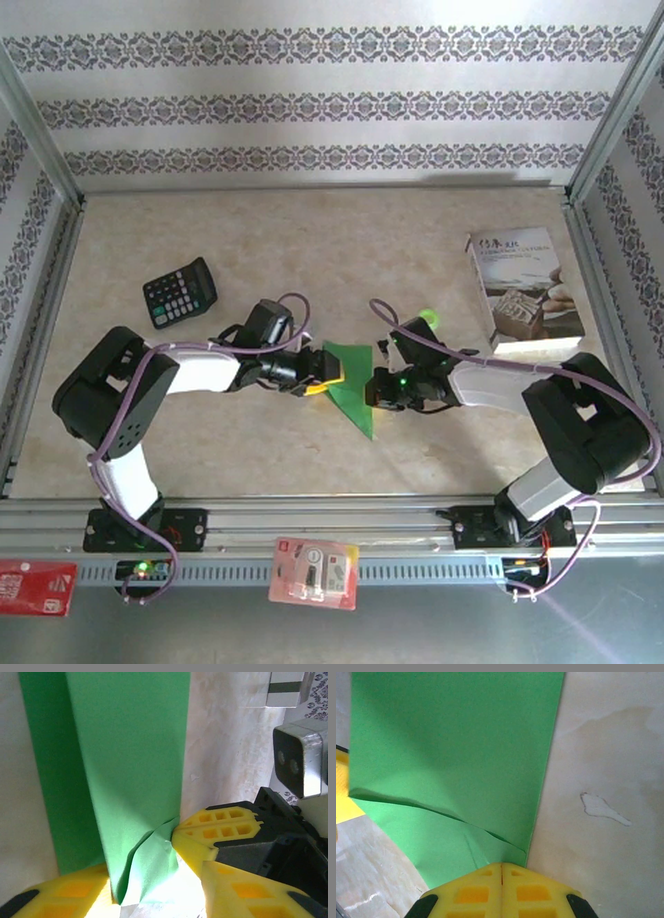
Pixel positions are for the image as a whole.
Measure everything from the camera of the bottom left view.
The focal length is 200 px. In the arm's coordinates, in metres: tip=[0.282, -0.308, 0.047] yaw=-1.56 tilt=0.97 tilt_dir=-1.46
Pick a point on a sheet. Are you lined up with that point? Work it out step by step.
Sheet: at (133, 749)
Going straight down, the gripper lands at: (120, 850)
Offset right in the picture ≈ 0.017 m
Offset up in the picture ≈ 0.051 m
Picture right, in the arm's axes = (cos(yaw), sin(yaw)) = (cos(-1.56), sin(-1.56)) = (0.011, -1.000)
Picture up, in the arm's axes = (-sin(yaw), cos(yaw)) = (1.000, 0.011)
Move = offset right · picture right + offset up · picture up = 0.017 · (0.011, -1.000) + 0.051 · (1.000, 0.011) = (0.051, -0.016) m
New position = tip + move = (0.282, -0.308) + (0.051, -0.016) = (0.333, -0.324) m
Distance to move = √(0.051² + (-0.016)²) = 0.053 m
Lined up (within 0.02 m)? 0.053 ≥ 0.02, so no
